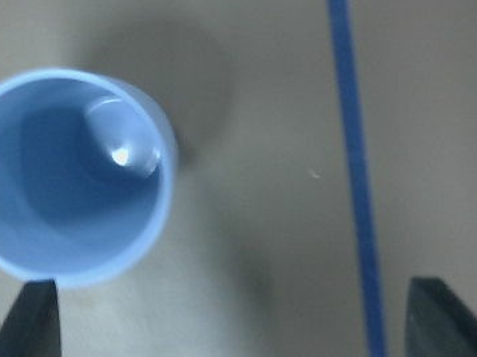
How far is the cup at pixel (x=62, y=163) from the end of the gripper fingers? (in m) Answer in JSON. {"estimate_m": 0.166}
